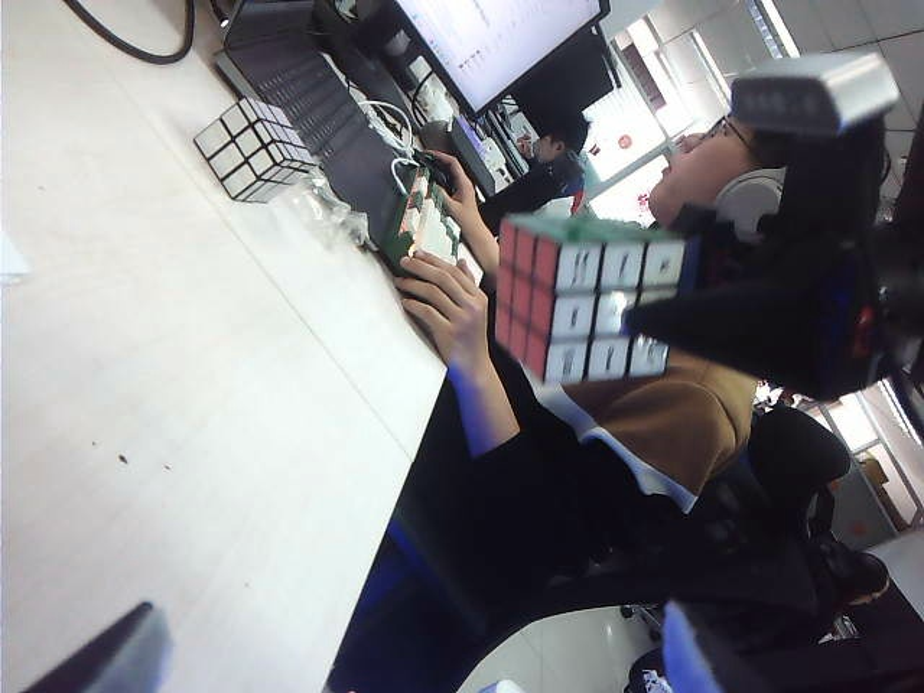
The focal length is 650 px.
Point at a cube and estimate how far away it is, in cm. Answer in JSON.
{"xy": [251, 147], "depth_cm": 51.2}
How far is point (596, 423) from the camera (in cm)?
78.0
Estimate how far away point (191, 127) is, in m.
0.527
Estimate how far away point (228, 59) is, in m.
0.627
